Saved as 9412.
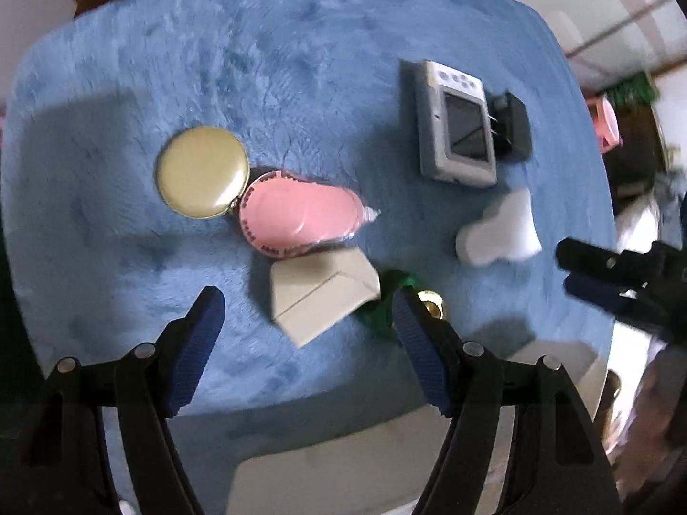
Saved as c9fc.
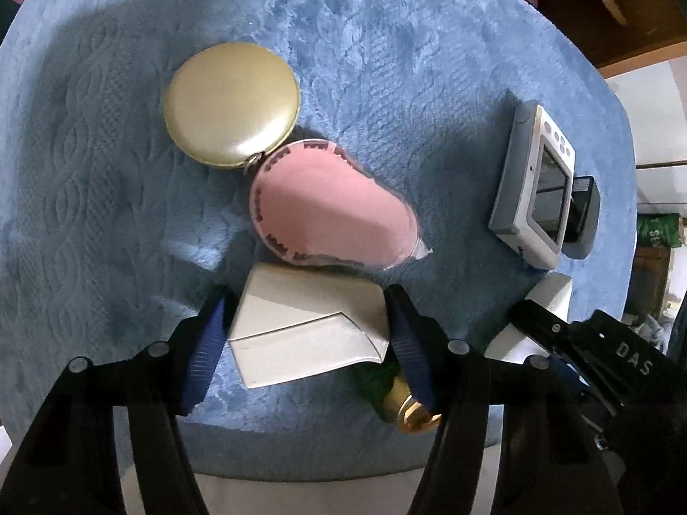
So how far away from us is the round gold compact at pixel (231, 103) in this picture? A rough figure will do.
4 inches
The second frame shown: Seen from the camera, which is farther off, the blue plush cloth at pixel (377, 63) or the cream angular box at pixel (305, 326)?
the blue plush cloth
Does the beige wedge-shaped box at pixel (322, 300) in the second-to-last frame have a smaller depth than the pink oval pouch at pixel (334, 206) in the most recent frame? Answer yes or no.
no
